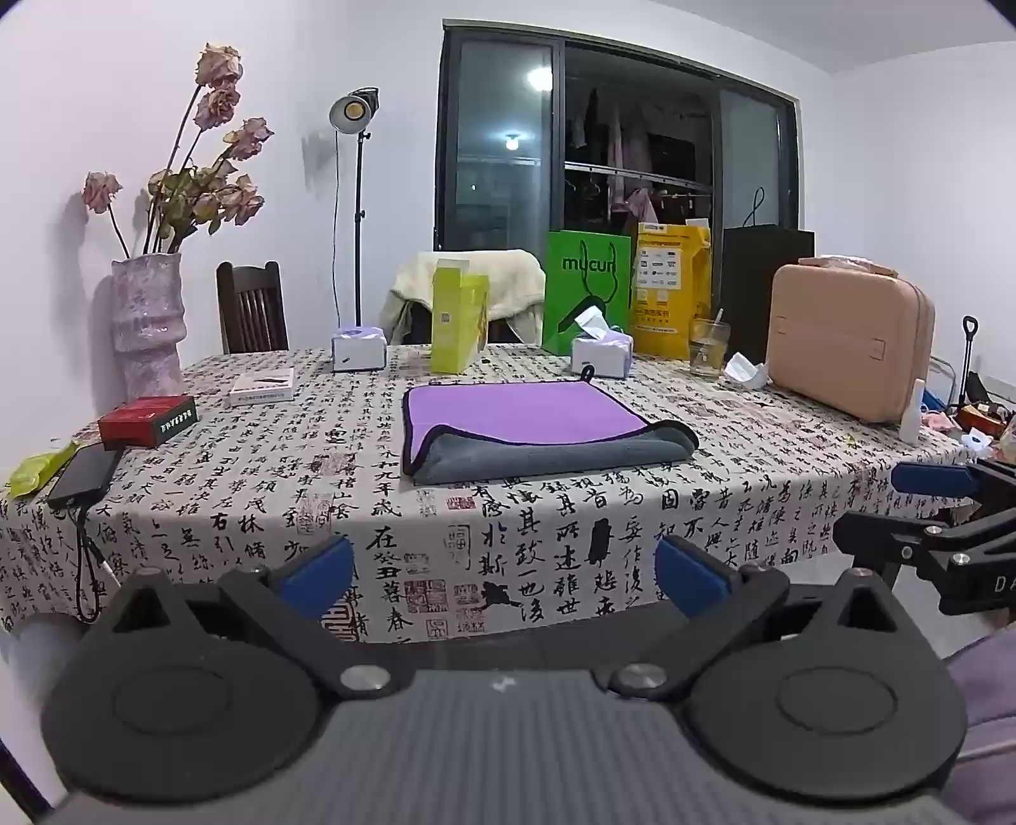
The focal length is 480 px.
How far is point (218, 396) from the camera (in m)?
0.657
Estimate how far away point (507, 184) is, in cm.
233.1
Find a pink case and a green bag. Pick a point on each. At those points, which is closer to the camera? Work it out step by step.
Pink case: pixel (848, 336), depth ≈ 59.8 cm
Green bag: pixel (587, 268), depth ≈ 95.7 cm
Depths: 59.8 < 95.7
Closer to the camera: pink case
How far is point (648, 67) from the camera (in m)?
2.215
